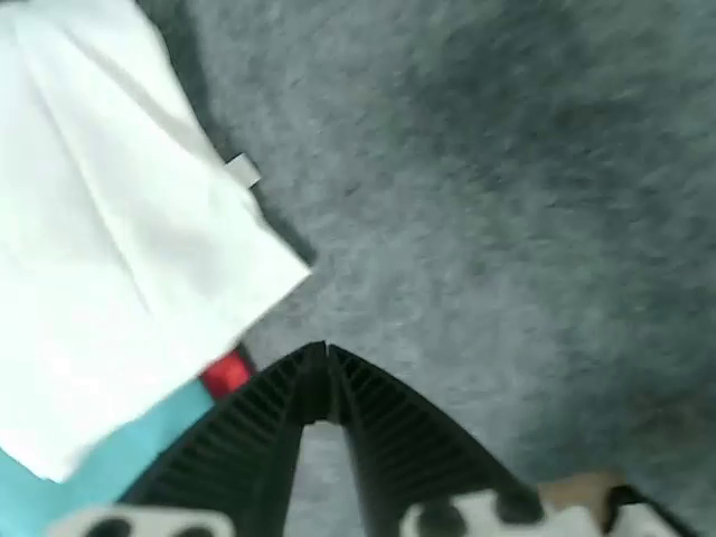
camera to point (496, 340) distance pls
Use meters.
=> Roughly 0.222 meters from the viewpoint.
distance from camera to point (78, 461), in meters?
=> About 0.200 meters.
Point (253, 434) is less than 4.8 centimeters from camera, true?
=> no
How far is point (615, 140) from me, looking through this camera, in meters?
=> Somewhere near 0.202 meters.
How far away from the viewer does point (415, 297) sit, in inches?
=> The camera is 8.8 inches from point (415, 297).
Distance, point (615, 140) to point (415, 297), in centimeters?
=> ~10.2 centimeters
